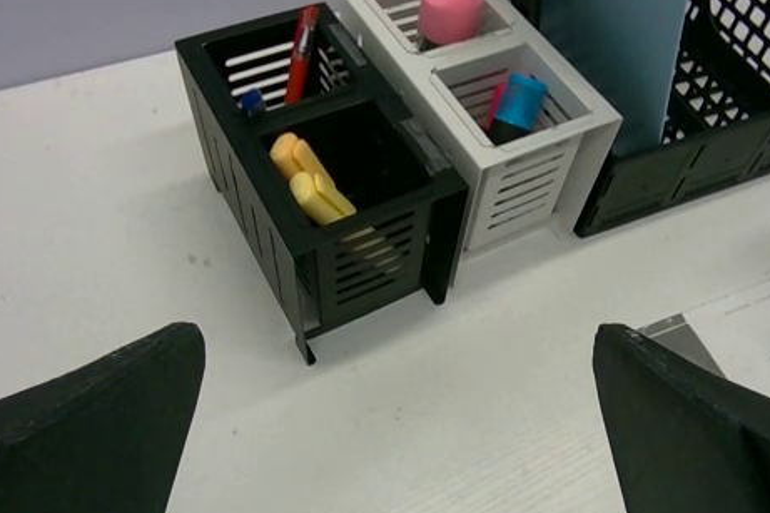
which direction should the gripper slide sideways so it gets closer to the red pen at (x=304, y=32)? Left.
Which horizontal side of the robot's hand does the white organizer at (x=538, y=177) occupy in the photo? Right.
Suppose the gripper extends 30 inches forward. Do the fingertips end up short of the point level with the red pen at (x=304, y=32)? Nope.
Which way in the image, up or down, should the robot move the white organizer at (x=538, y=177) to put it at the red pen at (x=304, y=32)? Up.
